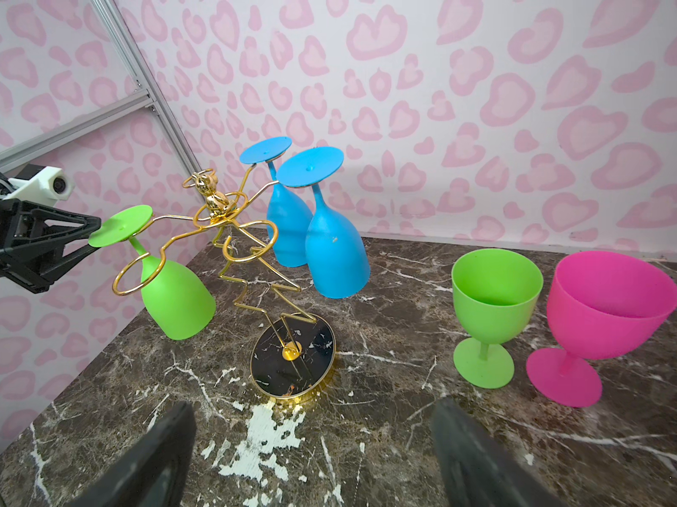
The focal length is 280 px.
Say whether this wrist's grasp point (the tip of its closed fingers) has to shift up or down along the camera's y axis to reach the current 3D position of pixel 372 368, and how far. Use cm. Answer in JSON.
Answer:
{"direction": "down", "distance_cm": 12.0}

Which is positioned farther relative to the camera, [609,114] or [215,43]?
[215,43]

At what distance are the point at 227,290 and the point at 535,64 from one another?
688mm

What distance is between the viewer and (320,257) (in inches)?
13.81

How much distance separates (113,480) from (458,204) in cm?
63.3

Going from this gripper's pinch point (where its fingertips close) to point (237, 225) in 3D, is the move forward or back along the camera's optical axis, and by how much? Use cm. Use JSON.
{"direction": "forward", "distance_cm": 19.9}

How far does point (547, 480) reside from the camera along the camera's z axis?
0.327 meters

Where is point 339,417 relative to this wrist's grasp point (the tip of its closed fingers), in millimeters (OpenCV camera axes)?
(11, 172, 319)

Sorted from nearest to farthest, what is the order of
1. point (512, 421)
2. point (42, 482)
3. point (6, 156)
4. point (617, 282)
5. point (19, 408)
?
point (617, 282) < point (512, 421) < point (42, 482) < point (6, 156) < point (19, 408)

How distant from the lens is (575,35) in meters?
0.403

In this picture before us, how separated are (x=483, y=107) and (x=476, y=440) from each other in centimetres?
53.0

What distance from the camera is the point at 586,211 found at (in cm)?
52.5

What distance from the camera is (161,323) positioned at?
0.367m

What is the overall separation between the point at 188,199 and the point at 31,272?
61.6 cm

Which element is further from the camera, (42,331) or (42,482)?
(42,331)

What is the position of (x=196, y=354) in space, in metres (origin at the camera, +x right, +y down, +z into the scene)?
(-0.289, 0.192, 0.549)

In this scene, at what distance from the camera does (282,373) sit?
459 mm

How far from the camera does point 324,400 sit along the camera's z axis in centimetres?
43.3

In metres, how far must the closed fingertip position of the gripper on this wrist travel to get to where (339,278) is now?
0.270

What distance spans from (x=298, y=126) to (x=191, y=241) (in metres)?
0.511

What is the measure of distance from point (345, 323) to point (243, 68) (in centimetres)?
54.8

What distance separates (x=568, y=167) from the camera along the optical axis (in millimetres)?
496

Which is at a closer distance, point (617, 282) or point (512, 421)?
point (617, 282)

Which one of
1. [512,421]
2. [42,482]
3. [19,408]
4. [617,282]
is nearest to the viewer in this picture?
[617,282]

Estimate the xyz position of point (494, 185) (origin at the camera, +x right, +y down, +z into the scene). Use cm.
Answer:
(28.4, -11.8, 55.5)

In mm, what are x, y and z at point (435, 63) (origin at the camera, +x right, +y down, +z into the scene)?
(152, -286, 474)

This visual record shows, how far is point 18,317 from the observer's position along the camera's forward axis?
530mm
